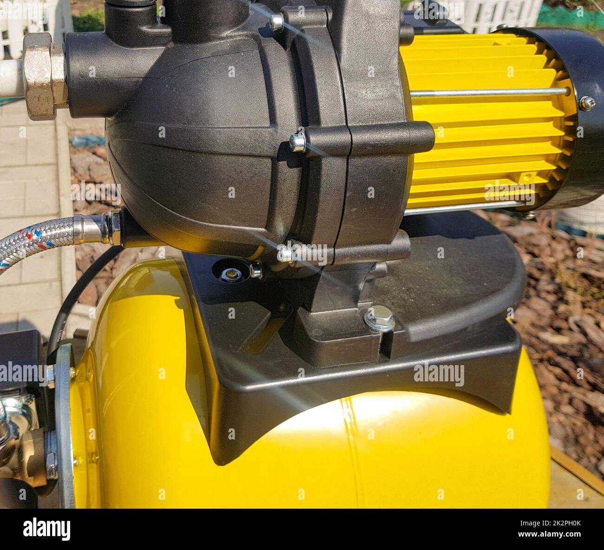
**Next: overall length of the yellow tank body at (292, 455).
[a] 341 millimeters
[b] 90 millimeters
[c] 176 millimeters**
[a] 341 millimeters

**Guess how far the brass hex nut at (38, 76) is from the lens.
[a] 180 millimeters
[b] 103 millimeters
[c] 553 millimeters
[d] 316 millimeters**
[c] 553 millimeters

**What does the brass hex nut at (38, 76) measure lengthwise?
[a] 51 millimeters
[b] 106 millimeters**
[a] 51 millimeters

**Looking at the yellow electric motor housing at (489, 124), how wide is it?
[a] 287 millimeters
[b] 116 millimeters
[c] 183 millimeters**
[b] 116 millimeters

